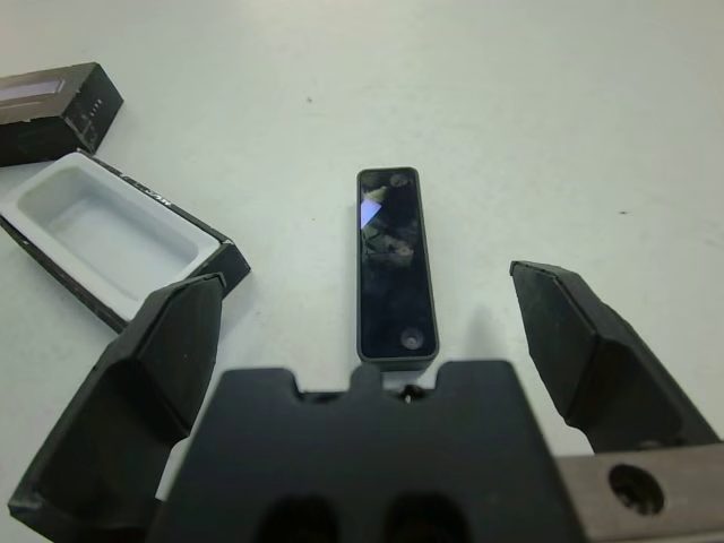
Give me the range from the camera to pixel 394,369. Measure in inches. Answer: 4.6 in
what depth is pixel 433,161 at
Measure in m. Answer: 0.175 m
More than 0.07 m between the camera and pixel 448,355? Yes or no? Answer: yes
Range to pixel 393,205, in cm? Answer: 13.9 cm
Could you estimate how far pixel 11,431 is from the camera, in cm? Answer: 11.5 cm
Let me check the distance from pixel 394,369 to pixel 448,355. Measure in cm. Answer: 2.1 cm
